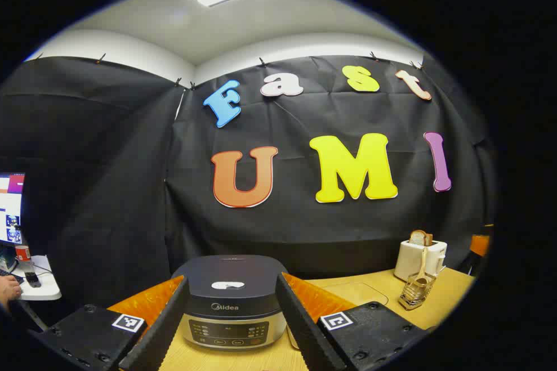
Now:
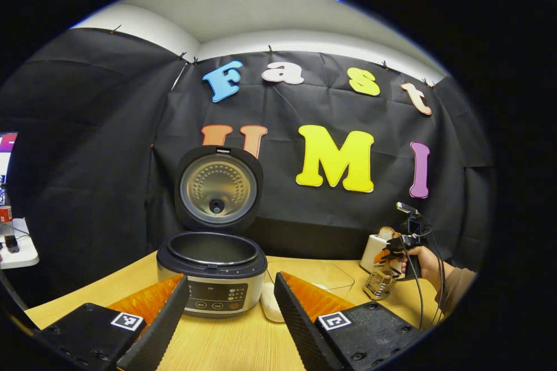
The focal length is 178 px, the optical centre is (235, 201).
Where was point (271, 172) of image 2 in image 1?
[289, 194]
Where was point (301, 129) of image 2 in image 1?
[312, 142]
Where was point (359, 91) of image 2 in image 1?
[360, 90]
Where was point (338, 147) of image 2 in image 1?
[353, 154]
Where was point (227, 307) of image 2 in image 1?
[248, 343]
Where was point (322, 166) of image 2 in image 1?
[341, 178]
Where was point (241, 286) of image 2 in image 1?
[262, 324]
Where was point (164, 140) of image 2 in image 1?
[176, 174]
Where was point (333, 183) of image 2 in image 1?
[355, 195]
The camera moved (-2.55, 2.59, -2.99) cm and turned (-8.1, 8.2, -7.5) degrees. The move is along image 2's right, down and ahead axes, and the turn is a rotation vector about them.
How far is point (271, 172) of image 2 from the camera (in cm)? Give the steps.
Match in image 1: (289, 194)
Lens distortion: small
Without the rotation = (289, 194) rotated by (8.1, -8.2, 7.5) degrees = (265, 175)
Parallax in x = 265 - 271 = -6 px, too small to triangulate
Depth ~ 70.7 cm
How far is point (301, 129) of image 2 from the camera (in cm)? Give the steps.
Match in image 1: (312, 142)
Lens distortion: too large to triangulate
Depth ~ 65.4 cm
